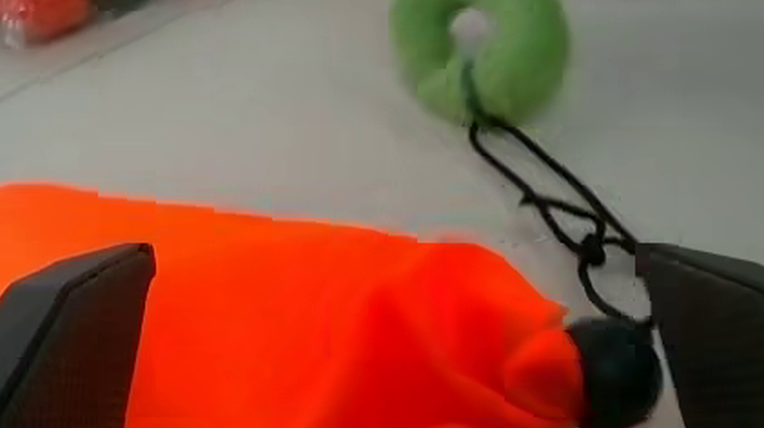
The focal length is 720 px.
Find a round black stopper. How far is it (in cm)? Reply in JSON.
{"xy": [614, 370], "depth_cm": 9.3}
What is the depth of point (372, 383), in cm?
10.1
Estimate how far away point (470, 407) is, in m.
0.096
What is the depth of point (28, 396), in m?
0.064
